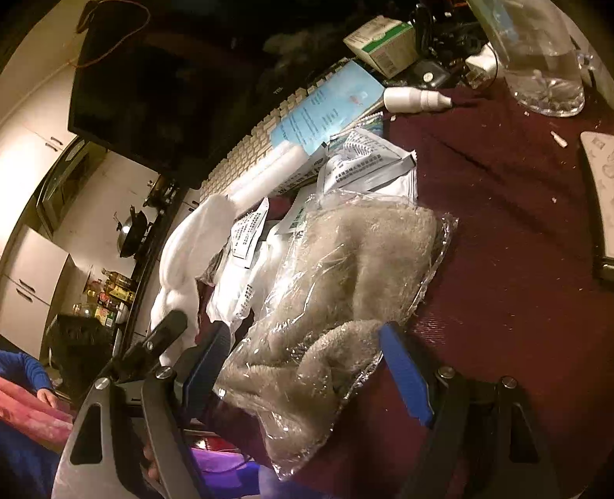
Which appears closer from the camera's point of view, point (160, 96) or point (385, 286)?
point (385, 286)

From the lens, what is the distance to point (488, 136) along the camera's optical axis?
0.131 m

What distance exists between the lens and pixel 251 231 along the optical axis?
0.837ft

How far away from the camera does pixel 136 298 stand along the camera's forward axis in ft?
2.879

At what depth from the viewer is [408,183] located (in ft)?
0.562

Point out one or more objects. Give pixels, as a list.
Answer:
- clear plastic bag [347, 292]

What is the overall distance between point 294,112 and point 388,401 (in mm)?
367

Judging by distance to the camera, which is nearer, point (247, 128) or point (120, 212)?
point (247, 128)

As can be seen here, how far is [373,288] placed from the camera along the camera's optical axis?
13.7 centimetres

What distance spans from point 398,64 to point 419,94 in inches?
2.76

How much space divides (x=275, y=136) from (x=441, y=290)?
12.55 inches

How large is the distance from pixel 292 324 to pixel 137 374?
10.8cm

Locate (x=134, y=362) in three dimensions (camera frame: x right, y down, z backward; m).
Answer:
(-0.108, 0.070, -0.109)

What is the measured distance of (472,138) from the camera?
142 mm

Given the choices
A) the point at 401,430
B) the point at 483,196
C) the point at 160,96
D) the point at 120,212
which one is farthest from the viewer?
the point at 120,212

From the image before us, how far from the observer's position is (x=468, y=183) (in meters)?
0.136

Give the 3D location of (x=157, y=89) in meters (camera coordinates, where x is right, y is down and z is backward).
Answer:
(-0.278, -0.303, -0.307)

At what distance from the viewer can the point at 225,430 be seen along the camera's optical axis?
0.625 ft
